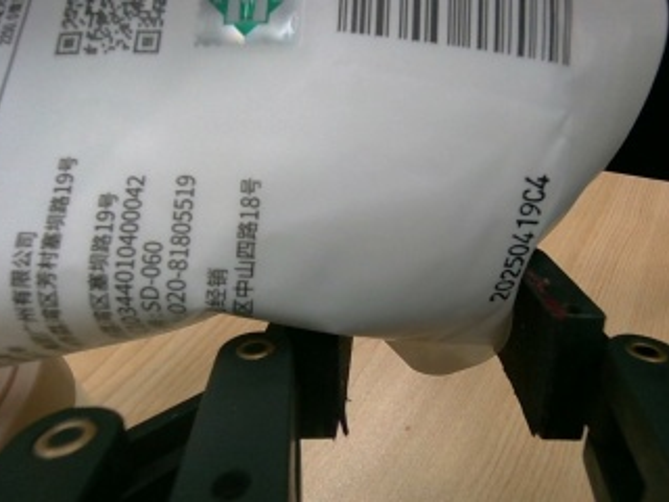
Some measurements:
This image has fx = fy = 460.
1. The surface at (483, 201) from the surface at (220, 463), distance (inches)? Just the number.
1.8
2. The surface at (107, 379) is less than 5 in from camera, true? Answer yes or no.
No
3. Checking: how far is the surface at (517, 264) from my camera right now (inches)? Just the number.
2.6
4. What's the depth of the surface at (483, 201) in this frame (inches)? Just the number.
2.4
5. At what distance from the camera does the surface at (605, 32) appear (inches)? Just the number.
2.3
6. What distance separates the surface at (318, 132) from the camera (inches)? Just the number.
2.3
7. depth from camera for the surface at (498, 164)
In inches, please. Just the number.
2.3
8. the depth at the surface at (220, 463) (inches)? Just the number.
1.9
